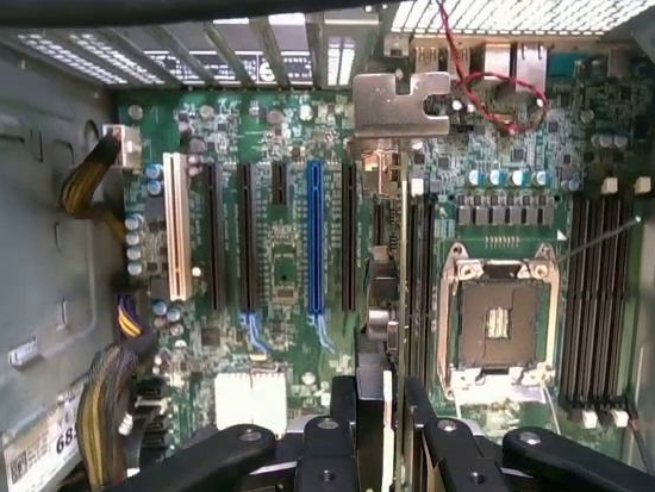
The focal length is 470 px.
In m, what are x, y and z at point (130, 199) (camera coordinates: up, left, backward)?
(0.028, 0.118, -0.285)

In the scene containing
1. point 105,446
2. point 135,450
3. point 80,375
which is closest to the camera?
point 105,446

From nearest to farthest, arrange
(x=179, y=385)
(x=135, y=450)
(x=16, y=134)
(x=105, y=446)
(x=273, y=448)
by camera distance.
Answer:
(x=273, y=448) < (x=16, y=134) < (x=105, y=446) < (x=135, y=450) < (x=179, y=385)

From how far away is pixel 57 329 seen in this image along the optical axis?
23.0cm

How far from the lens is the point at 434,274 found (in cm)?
28.9

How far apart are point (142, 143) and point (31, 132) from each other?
0.242 ft

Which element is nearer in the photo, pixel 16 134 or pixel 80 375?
pixel 16 134

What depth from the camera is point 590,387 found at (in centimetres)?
29.6

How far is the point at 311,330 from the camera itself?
11.55 inches

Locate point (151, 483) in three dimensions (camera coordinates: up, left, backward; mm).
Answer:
(-43, 32, -84)

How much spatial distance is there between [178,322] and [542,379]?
235mm

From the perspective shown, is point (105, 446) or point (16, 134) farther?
point (105, 446)

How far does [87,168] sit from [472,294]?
0.223 metres

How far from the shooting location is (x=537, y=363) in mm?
295

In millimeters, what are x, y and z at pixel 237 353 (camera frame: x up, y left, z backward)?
(-68, 56, -295)

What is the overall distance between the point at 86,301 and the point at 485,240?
234 millimetres

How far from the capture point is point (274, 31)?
0.186 meters

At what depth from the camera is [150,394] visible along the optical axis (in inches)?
11.52

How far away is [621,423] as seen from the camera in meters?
0.283

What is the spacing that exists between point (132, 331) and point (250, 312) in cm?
6.6

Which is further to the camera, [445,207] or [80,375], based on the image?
[445,207]

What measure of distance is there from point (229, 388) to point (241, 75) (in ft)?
0.607

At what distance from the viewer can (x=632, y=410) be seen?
0.289m
